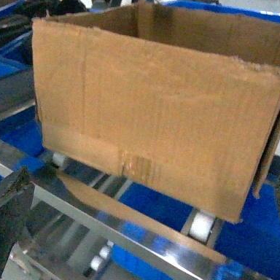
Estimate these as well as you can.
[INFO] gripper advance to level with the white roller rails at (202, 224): 16.5 cm
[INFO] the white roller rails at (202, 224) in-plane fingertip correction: right by 8.3 cm, down by 23.2 cm
